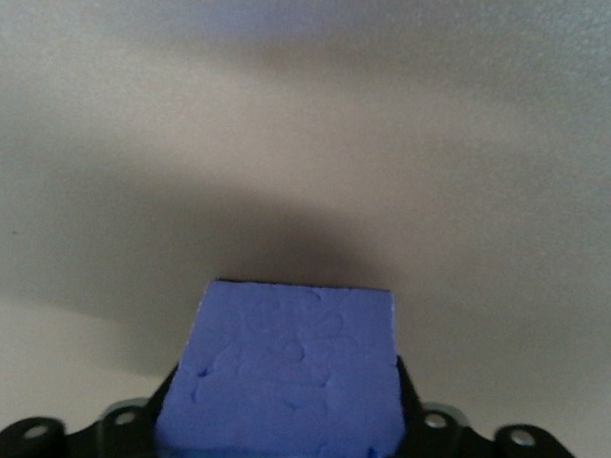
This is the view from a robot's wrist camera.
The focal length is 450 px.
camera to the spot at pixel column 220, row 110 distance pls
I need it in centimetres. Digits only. 11.9
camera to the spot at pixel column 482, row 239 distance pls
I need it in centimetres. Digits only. 13.5
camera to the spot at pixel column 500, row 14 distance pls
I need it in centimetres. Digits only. 10.0
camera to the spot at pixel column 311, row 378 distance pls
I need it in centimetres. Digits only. 12.2
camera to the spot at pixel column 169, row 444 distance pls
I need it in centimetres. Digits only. 10.7
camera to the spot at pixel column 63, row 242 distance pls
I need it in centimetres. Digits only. 15.1
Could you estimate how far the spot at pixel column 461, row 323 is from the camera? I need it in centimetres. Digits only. 15.6
